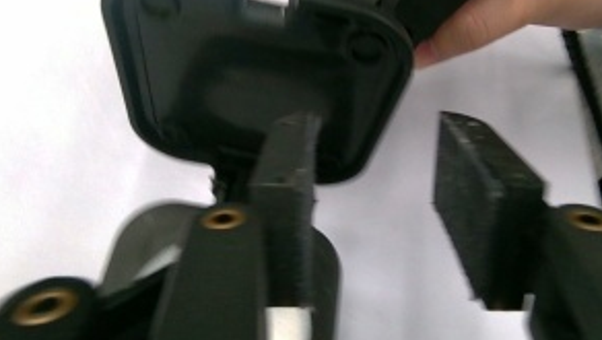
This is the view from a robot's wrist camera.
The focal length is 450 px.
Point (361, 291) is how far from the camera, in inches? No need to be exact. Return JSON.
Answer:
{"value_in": 9}
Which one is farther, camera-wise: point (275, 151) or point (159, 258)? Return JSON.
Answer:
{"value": "point (159, 258)"}
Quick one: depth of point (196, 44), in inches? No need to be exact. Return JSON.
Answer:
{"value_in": 4}
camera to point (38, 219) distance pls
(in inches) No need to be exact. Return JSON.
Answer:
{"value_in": 9}
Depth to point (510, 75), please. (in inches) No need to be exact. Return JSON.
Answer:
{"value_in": 12}
